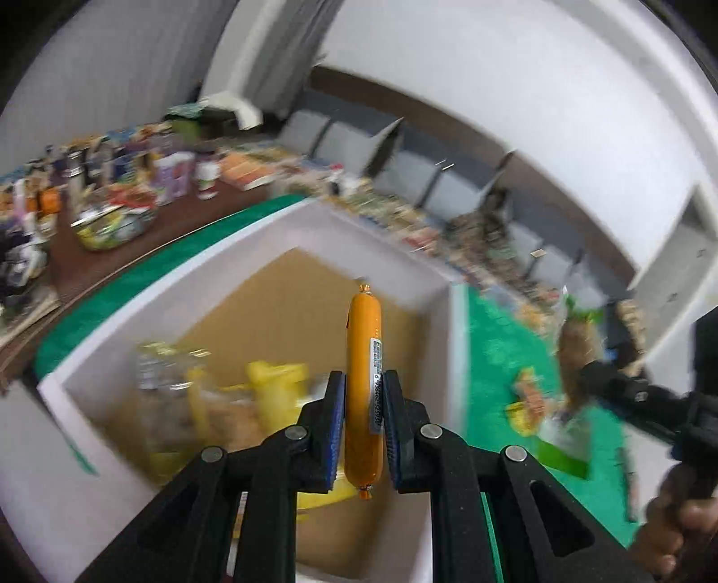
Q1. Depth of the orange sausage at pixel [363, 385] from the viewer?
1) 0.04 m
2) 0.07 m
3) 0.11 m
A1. 3

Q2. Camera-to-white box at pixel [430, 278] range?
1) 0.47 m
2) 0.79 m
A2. 1

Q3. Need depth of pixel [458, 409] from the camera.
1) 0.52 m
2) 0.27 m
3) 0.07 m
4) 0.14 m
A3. 2

